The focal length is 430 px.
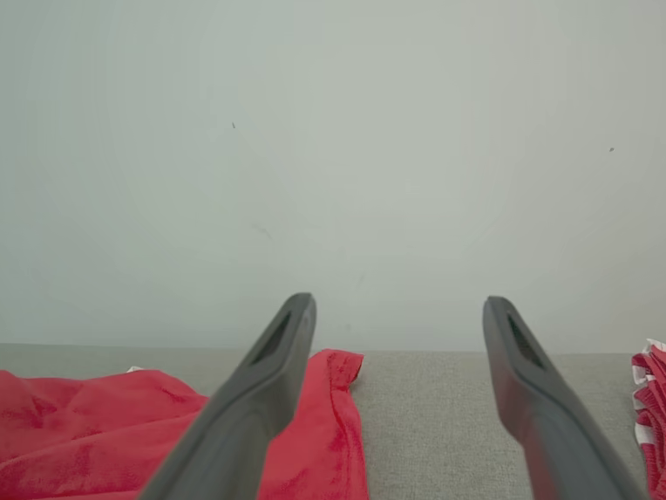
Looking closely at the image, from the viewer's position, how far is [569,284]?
0.62m

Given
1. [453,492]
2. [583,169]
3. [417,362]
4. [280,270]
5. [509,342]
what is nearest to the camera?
[509,342]

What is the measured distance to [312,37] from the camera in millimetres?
613

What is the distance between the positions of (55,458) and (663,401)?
1.280 feet

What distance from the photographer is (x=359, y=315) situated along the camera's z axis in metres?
0.72

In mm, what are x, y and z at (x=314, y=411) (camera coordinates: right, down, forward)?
(-13, 118, 321)

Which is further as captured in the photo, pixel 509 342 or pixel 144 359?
pixel 144 359

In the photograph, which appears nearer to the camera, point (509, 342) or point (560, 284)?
point (509, 342)

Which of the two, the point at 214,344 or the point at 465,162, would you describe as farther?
the point at 214,344

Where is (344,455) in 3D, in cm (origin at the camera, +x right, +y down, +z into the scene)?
(0.8, 13.5, 28.5)

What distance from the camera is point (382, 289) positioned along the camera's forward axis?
696mm

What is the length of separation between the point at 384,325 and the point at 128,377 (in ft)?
1.39

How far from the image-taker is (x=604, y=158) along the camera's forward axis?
0.56 meters

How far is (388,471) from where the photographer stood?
285mm

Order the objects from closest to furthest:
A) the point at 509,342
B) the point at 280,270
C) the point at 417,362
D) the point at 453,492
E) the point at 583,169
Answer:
the point at 509,342, the point at 453,492, the point at 417,362, the point at 583,169, the point at 280,270

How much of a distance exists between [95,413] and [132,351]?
8.72 inches

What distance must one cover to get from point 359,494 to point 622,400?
0.779ft

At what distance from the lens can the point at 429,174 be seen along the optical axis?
624 millimetres

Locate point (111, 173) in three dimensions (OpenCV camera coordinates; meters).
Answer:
(-0.353, -0.124, 0.752)

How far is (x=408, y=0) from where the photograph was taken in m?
0.57

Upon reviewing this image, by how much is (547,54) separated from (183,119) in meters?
0.54

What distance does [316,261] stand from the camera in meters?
0.71

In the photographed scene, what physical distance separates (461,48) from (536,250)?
31.1 centimetres
